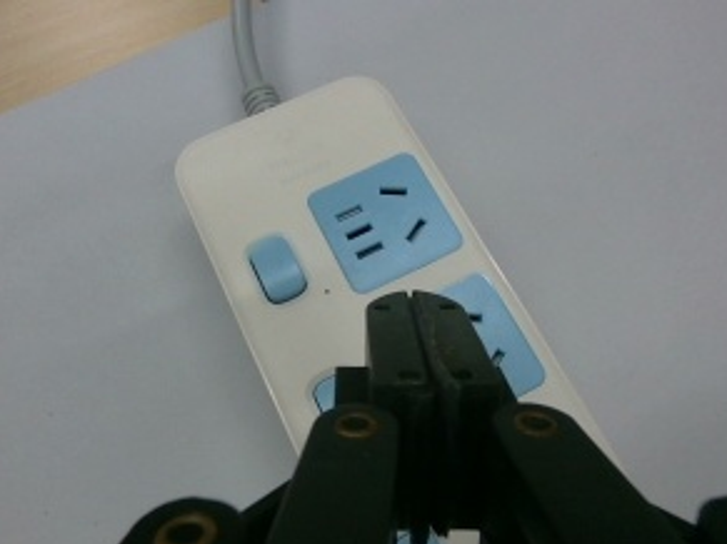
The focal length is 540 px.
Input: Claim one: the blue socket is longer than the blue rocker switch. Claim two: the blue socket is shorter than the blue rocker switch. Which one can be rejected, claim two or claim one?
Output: claim two
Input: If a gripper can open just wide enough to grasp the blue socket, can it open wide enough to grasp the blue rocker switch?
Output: yes
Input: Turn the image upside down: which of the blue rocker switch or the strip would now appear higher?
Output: the blue rocker switch
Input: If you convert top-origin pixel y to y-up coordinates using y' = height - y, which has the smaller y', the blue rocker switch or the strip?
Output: the blue rocker switch
